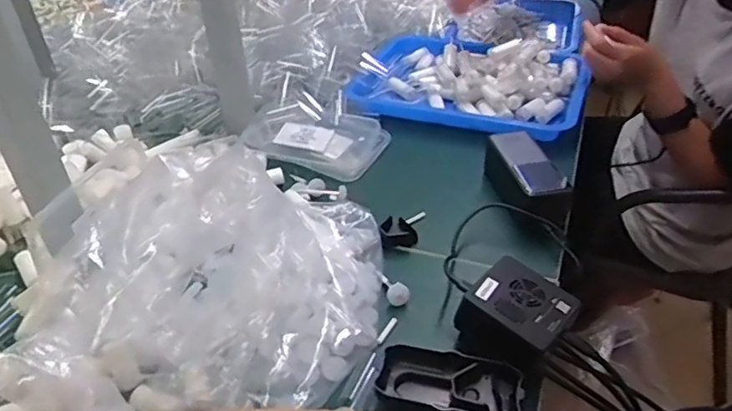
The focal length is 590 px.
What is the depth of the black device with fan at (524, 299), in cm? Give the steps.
Endpoints: (472, 286), (555, 339)
True span ≈ 8.3 cm
Span in the image = √((555 - 472)² + (339 - 286)²) = 98 px
Distance from the camera = focal length × true span / span in the image = 590 × 8.3 / 98 = 50.0 cm
